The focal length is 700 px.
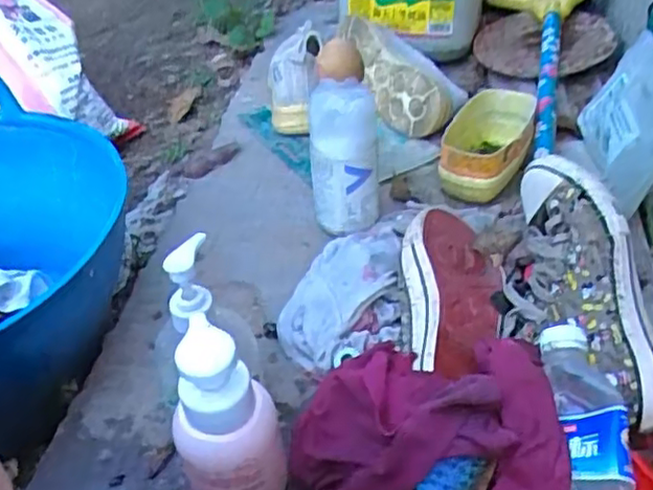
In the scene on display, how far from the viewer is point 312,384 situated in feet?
1.908

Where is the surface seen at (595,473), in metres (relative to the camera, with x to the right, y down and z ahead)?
(0.167, 0.141, 0.431)

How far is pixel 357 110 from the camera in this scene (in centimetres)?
63.5

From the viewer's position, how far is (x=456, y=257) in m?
0.632

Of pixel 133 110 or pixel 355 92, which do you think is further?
pixel 133 110

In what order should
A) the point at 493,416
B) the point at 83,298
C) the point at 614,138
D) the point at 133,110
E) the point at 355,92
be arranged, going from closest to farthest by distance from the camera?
1. the point at 493,416
2. the point at 83,298
3. the point at 355,92
4. the point at 614,138
5. the point at 133,110

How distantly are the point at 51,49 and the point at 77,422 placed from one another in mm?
572

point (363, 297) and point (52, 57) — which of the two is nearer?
point (363, 297)

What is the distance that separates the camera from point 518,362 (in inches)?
19.39

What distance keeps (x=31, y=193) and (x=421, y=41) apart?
56.4cm

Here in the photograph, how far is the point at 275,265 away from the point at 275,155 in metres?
0.213

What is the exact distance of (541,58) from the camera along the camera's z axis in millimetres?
888

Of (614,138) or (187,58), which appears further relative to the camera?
(187,58)

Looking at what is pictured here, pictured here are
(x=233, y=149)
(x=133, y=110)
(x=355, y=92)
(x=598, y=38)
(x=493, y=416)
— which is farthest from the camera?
(x=133, y=110)

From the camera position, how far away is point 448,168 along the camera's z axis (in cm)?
74.0

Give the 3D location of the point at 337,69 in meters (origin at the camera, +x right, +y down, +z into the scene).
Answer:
(0.010, -0.155, 0.615)

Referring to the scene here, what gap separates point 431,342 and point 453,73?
0.581 meters

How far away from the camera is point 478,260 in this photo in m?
0.638

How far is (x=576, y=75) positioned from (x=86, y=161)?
0.627m

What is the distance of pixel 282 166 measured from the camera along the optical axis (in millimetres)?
835

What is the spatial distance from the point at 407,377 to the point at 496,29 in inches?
26.89

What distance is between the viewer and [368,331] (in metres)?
0.585

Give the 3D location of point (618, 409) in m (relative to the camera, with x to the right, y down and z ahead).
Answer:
(0.189, 0.106, 0.450)
